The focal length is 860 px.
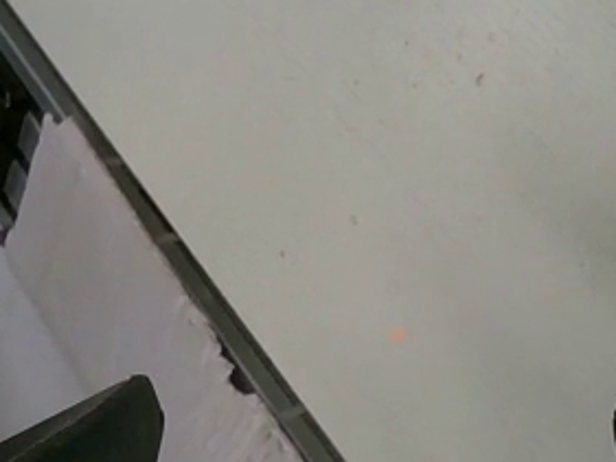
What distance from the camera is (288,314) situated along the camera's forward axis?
312mm

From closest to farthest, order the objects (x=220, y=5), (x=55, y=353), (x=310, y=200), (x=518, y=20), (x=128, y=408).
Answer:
1. (x=128, y=408)
2. (x=518, y=20)
3. (x=310, y=200)
4. (x=220, y=5)
5. (x=55, y=353)

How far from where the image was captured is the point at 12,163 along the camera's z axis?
1.504ft

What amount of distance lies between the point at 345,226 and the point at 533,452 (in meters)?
0.097

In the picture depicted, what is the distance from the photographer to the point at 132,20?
1.200 feet

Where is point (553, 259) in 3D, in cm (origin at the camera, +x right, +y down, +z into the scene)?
(6.7, 0.8, 23.0)

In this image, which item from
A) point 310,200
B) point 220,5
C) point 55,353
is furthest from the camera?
point 55,353

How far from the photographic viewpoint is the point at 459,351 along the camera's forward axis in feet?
0.840

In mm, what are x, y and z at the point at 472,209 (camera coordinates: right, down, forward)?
(48, -6, 249)

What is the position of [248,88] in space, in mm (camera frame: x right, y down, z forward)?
(-20, -50, 317)

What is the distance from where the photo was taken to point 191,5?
33.7 cm

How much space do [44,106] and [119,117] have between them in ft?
0.219

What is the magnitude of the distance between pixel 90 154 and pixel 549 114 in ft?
0.747

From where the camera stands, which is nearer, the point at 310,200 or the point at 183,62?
the point at 310,200

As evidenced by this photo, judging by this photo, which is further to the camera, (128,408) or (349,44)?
(349,44)

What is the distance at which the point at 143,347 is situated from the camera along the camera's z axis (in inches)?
14.83

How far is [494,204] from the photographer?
0.243 m

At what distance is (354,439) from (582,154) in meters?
0.129

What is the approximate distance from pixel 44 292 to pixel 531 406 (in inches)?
11.01

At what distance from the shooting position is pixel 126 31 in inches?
14.58

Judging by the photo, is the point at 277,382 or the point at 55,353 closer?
the point at 277,382

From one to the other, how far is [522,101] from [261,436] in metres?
0.161

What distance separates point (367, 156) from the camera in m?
0.278
